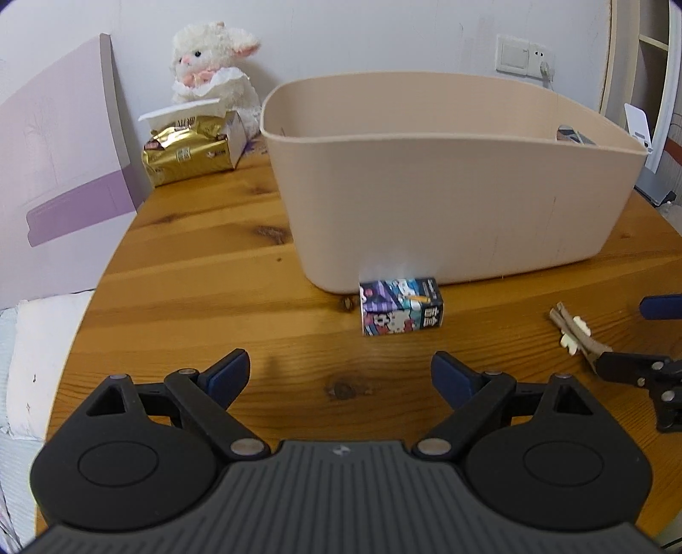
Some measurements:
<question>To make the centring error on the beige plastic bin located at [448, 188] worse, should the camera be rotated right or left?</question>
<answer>left</answer>
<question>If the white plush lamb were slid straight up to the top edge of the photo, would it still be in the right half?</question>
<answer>no</answer>
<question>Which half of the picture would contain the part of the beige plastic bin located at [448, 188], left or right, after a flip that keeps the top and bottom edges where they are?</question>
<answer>left</answer>
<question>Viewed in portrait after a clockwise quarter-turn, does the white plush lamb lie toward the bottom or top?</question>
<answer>top</answer>
